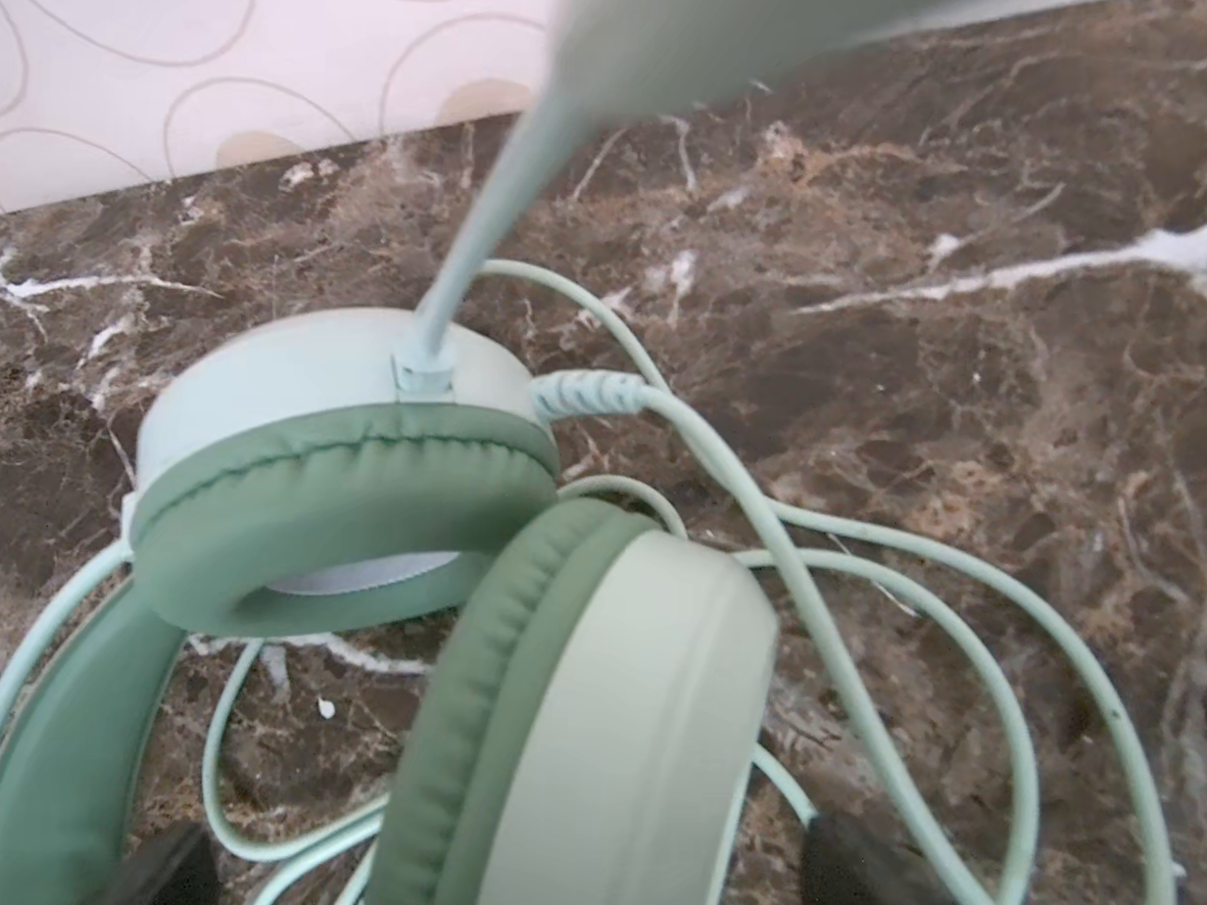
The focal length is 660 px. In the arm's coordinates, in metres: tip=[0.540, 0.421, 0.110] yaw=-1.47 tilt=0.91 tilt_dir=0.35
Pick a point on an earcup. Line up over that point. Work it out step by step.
Earcup: pixel (340, 488)
Where the gripper would land: (610, 813)
Gap right in the picture ≈ -0.031 m
Gap up in the picture ≈ 0.055 m
Picture right, in the arm's axes = (cos(yaw), sin(yaw)) = (cos(-1.47), sin(-1.47)) = (0.101, -0.995)
Picture up, in the arm's axes = (-sin(yaw), cos(yaw)) = (0.995, 0.101)
Move = gap right · picture right + gap up · picture up = -0.031 · (0.101, -0.995) + 0.055 · (0.995, 0.101) = (0.052, 0.036) m
New position = tip + move = (0.540, 0.421) + (0.052, 0.036) = (0.592, 0.457) m
Distance to move = √(0.052² + 0.036²) = 0.063 m
Lined up before the move (within 0.02 m)? 0.063 ≥ 0.02, so no
